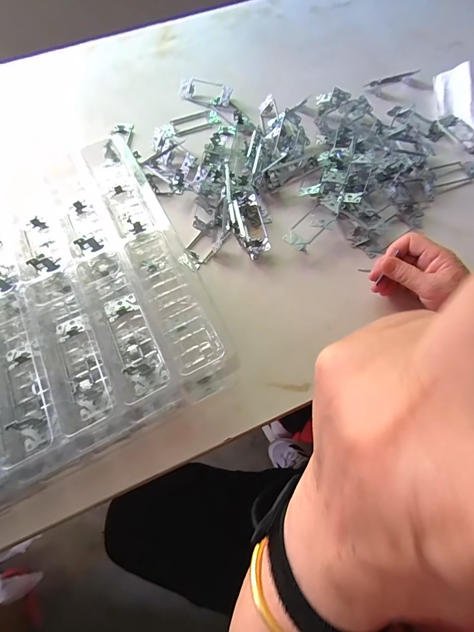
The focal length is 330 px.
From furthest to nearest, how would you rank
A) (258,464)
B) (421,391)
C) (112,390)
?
(258,464) → (112,390) → (421,391)

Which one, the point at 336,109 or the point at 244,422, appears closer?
the point at 244,422

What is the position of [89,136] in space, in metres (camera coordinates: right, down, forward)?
(-0.292, -0.357, 0.690)

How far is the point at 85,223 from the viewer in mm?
408

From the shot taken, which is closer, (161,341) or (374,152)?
(161,341)

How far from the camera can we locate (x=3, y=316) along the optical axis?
0.373 metres

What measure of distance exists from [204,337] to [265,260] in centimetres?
19.7

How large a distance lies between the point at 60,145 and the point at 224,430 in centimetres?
67.3

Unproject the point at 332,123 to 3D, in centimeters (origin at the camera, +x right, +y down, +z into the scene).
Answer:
(17.3, -34.6, 60.1)

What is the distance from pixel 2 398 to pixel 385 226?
0.507 meters

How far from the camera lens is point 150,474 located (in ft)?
1.228

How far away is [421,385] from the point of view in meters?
0.078

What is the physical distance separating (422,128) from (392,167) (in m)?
0.160

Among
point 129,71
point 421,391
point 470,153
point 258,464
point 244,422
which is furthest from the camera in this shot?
point 258,464

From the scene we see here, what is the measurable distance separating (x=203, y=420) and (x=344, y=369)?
314 millimetres

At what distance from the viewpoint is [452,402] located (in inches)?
2.82

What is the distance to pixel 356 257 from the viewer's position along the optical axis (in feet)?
1.558

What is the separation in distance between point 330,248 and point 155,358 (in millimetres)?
301

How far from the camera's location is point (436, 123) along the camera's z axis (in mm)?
553

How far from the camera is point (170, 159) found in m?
0.581

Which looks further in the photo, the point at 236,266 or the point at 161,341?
the point at 236,266

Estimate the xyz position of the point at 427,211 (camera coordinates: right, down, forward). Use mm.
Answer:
(291, -158, 498)

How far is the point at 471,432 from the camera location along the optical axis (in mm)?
66
